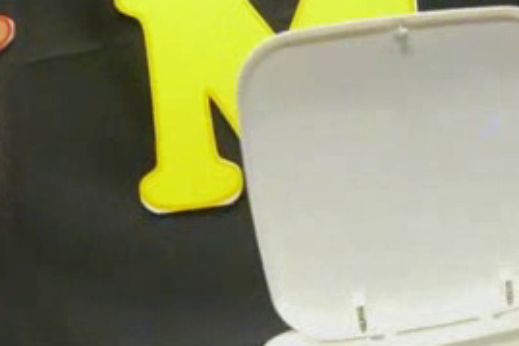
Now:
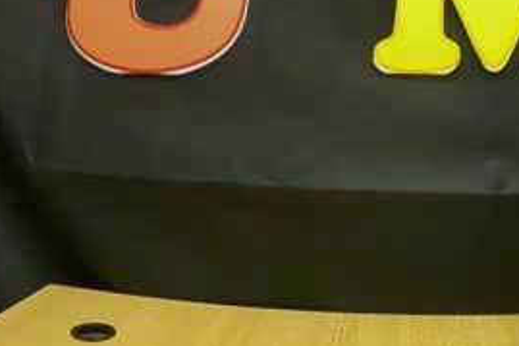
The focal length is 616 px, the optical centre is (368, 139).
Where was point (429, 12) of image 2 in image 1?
[195, 130]
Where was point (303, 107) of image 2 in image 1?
[76, 264]
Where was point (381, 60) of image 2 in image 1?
[149, 199]
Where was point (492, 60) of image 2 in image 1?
hidden
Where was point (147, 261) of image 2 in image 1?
out of view
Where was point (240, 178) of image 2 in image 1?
out of view
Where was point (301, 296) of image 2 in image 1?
out of view
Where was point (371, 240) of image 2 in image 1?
out of view
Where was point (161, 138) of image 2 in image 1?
out of view
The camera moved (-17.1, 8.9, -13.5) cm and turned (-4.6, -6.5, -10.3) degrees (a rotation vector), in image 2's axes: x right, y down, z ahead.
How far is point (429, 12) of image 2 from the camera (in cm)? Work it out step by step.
In image 1: (195, 130)
Lens distortion: too large to triangulate
Depth: about 74.8 cm
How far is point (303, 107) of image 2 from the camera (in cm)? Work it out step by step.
In image 1: (76, 264)
Lens distortion: too large to triangulate
Depth: about 73.5 cm
